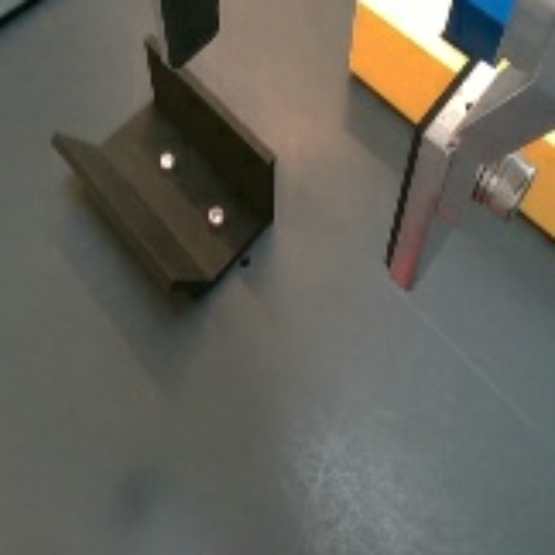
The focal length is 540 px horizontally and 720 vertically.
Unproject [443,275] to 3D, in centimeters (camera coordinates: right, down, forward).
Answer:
(10.6, -0.1, 34.6)

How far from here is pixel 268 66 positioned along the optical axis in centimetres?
41.8

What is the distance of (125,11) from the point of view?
1.446 feet

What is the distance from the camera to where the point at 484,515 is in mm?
288

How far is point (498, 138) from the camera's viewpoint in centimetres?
10.5

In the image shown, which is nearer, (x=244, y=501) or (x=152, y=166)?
(x=244, y=501)

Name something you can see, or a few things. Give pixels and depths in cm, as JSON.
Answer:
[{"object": "black fixture", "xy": [169, 196], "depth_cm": 35.7}]

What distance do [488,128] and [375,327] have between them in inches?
9.09

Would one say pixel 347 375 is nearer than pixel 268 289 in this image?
Yes

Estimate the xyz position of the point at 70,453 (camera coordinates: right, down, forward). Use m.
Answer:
(-0.115, 0.073, 0.295)

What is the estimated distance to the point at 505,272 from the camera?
0.347 meters

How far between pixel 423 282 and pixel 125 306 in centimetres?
18.8

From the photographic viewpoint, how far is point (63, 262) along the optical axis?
343 millimetres

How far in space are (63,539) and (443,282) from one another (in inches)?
9.75

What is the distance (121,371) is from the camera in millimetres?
315

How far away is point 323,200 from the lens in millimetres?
368

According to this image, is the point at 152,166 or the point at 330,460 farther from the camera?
the point at 152,166

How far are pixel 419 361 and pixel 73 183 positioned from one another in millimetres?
248
